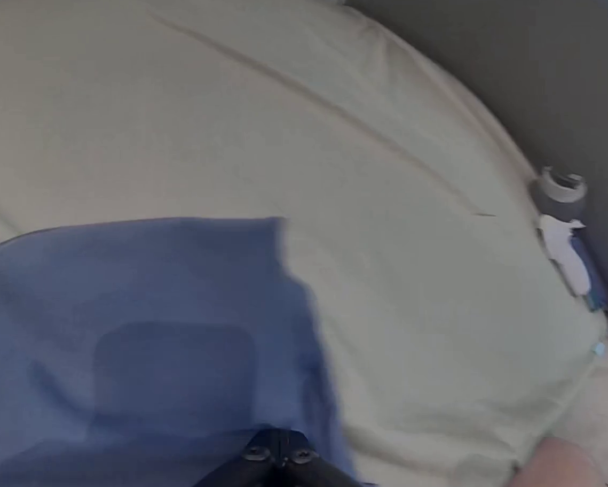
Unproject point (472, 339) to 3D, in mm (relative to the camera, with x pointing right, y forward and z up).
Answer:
(115, 179, -60)

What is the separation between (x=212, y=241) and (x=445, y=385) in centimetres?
15.0

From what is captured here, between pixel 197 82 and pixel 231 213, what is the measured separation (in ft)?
0.49

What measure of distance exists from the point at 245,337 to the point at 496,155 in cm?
52.5

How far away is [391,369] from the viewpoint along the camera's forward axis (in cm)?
14.2

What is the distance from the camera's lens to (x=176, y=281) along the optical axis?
0.404 ft

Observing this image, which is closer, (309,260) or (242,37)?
(309,260)

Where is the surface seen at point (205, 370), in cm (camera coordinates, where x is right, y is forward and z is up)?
(-3.9, 10.8, -4.9)

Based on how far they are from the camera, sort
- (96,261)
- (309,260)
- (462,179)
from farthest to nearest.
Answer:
(462,179)
(309,260)
(96,261)

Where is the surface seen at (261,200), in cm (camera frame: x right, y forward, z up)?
(-2.4, 17.1, 2.5)

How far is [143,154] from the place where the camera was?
0.526ft

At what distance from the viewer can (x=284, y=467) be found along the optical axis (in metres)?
0.07

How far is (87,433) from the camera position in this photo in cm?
7.6

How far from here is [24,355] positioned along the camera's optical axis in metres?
0.08

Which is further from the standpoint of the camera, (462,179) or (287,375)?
(462,179)

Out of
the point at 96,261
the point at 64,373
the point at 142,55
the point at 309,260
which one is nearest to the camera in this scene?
the point at 64,373

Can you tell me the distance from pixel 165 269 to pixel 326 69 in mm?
329

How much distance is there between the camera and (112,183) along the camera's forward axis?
14.2 cm

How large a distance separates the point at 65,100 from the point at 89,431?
225 mm

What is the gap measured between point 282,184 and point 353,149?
3.52 inches

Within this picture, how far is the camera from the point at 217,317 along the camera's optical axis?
12.2cm

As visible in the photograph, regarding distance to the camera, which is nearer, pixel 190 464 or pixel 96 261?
pixel 190 464

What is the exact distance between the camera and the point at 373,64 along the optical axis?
0.46 metres
